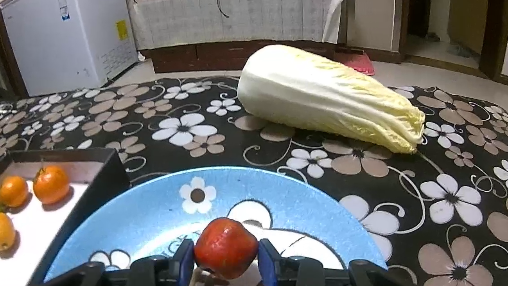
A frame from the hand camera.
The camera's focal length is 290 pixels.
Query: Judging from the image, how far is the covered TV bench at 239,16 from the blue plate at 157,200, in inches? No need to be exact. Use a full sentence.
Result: The blue plate at 157,200 lies at a distance from the covered TV bench at 239,16 of about 61 inches.
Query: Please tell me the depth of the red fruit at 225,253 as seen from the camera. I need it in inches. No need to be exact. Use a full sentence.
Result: The distance between the lens and the red fruit at 225,253 is 5 inches.
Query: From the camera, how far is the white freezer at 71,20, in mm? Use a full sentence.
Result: Measured from the camera, the white freezer at 71,20 is 1439 millimetres away.
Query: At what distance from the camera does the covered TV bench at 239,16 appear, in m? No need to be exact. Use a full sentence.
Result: The distance from the camera to the covered TV bench at 239,16 is 1.46 metres.
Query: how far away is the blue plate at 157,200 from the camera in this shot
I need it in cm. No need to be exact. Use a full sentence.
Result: The estimated depth of the blue plate at 157,200 from the camera is 21 centimetres.
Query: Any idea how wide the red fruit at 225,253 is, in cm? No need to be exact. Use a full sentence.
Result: The breadth of the red fruit at 225,253 is about 3 centimetres.
